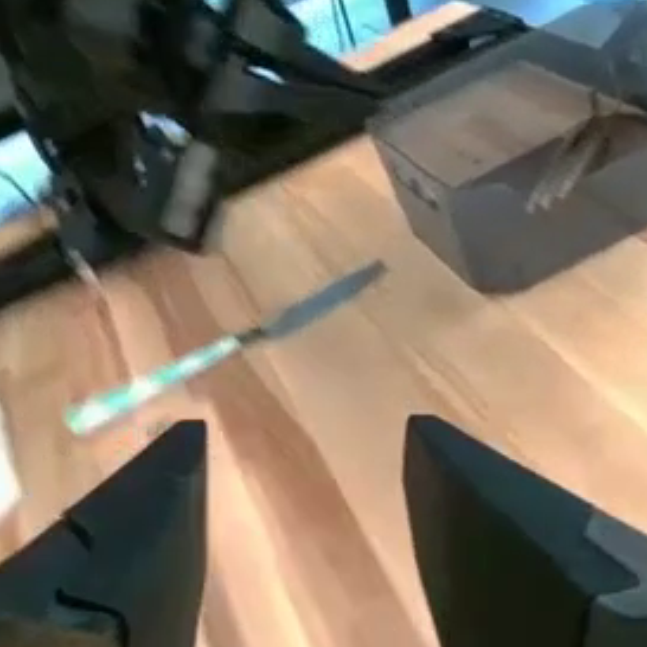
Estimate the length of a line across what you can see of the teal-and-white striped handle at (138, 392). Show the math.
Actual size ≈ 12.6 cm
Edge pixels: (67, 426), (241, 344)
Size in the image = √((241 − 67)² + (426 − 344)²) = 192 px
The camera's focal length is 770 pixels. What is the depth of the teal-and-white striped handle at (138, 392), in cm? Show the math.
Depth = focal length × actual size ÷ size in the image = 770 × 12.6 ÷ 192 = 50.5 cm
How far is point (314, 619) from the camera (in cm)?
34.0
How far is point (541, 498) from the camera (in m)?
0.08
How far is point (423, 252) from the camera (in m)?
0.51
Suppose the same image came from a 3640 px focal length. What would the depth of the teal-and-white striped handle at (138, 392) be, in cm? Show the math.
Depth = focal length × actual size ÷ size in the image = 3640 × 12.6 ÷ 192 = 238.9 cm
